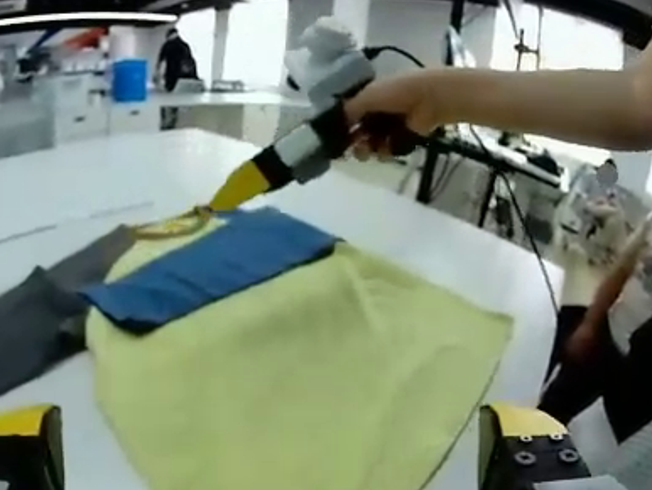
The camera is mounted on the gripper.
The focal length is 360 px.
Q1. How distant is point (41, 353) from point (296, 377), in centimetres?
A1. Around 20.5 cm

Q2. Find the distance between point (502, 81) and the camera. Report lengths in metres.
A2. Around 0.256 m

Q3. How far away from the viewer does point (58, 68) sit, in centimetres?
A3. Around 422.4 cm

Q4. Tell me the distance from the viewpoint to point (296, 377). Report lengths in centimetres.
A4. Around 25.6 cm

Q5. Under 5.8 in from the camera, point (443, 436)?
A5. No

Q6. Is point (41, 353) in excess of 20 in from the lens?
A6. No

